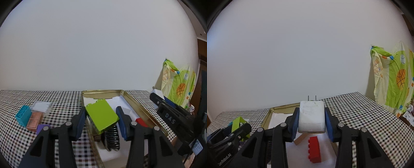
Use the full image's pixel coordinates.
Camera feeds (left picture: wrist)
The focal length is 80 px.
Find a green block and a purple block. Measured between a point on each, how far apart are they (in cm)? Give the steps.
Green block: pixel (101, 117), depth ≈ 9.7 cm
Purple block: pixel (39, 128), depth ≈ 14.9 cm
Difference across the image ≈ 18.7 cm
Depth difference = 14.9 - 9.7 = 5.2 cm
Straight-line distance = √(difference across the image² + depth difference²) = √(18.7² + 5.2²) = 19.4 cm
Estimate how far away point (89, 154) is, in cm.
13.7
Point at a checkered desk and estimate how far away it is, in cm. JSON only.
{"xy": [62, 98], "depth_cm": 32.8}
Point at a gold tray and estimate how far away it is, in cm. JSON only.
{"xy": [142, 110], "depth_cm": 25.7}
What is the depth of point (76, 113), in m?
0.26
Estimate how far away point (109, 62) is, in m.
0.39
